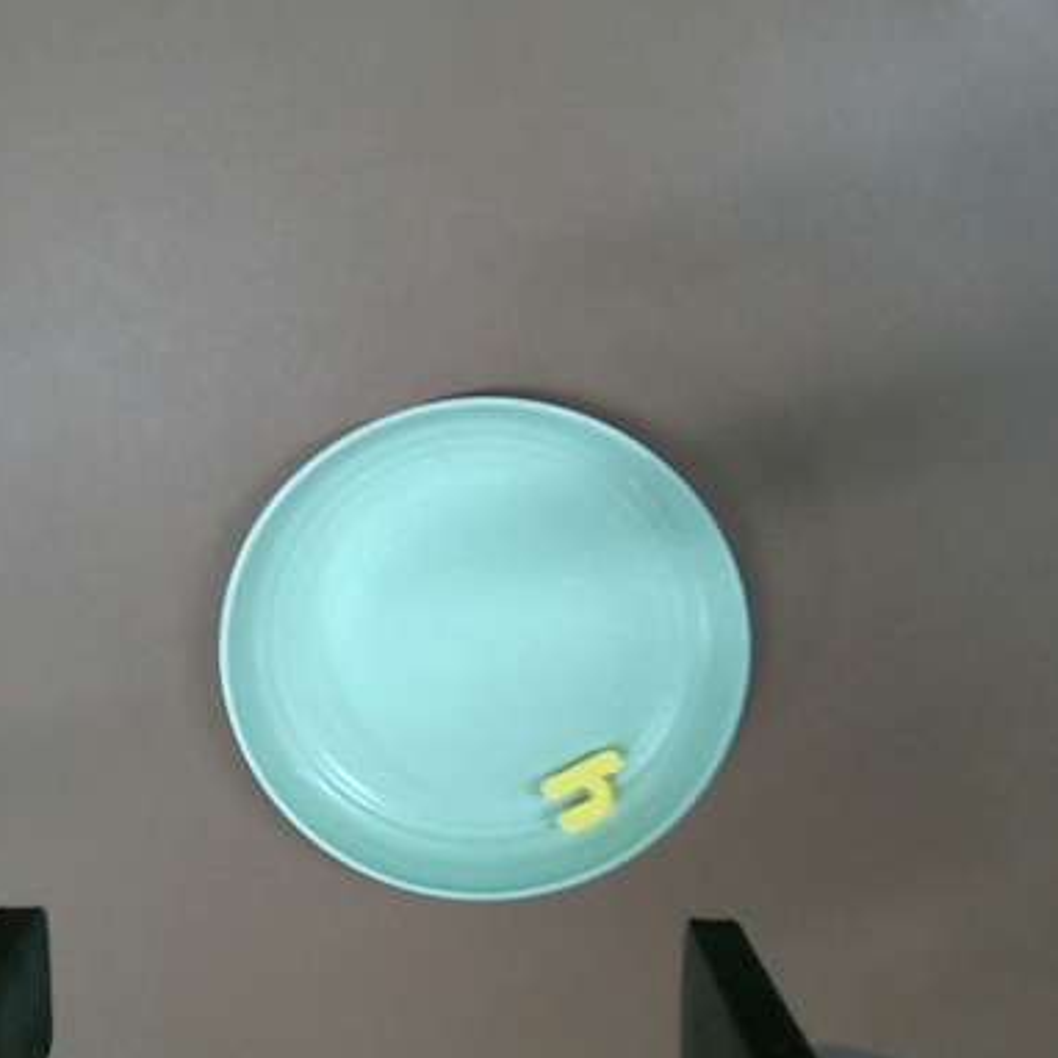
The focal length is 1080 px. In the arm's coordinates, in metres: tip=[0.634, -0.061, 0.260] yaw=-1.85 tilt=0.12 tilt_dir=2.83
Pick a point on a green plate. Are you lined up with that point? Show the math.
Green plate: at (488, 605)
Where the gripper would land: (413, 586)
Error right in the picture ≈ 0.029 m
Error up in the picture ≈ -0.008 m
Picture right, in the arm's axes = (cos(yaw), sin(yaw)) = (cos(-1.85), sin(-1.85)) = (-0.276, -0.961)
Picture up, in the arm's axes = (-sin(yaw), cos(yaw)) = (0.961, -0.276)
Move = error right * picture right + error up * picture up = 0.029 * (-0.276, -0.961) + (-0.008) * (0.961, -0.276) = (-0.016, -0.026) m
Goal = tip + move = (0.634, -0.061) + (-0.016, -0.026) = (0.618, -0.087) m
Length of the move = sqrt((-0.016)^2 + (-0.026)^2) = 0.031 m
Lined up (within 0.02 m)? 0.031 >= 0.02, so no
